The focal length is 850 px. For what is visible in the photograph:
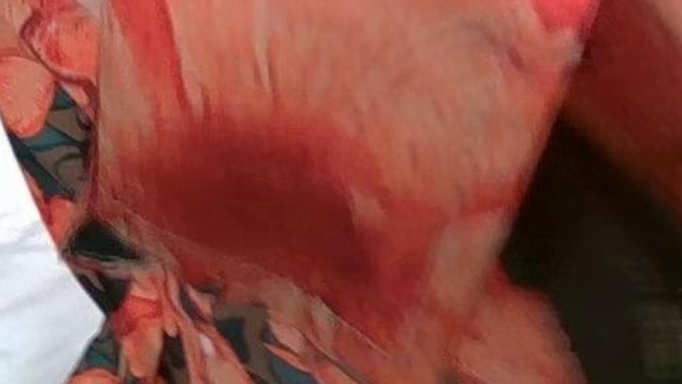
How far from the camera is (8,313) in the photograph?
2.231 feet

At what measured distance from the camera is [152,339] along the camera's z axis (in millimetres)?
605

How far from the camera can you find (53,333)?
0.675 m

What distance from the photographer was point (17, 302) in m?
0.684

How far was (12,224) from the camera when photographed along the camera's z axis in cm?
71.6
